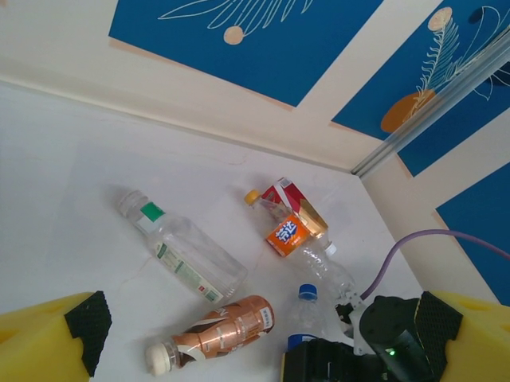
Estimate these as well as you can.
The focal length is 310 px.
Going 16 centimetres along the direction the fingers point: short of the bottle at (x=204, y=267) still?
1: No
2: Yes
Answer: 2
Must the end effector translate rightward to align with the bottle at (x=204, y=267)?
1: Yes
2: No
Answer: 2
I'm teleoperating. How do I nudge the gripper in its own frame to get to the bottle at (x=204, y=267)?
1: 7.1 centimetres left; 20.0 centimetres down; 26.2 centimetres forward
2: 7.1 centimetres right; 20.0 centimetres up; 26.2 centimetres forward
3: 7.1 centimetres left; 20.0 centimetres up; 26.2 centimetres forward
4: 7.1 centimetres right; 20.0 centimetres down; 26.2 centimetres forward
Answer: 1
